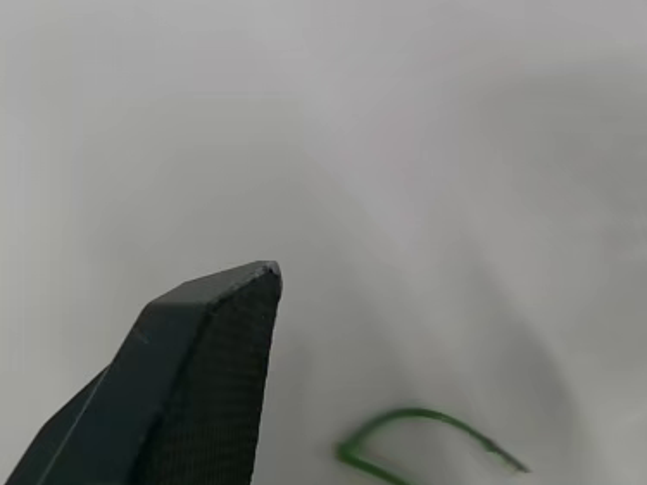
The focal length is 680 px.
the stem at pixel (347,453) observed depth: 14.6 cm
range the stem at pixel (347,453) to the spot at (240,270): 6.3 cm
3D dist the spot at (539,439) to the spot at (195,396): 11.6 cm
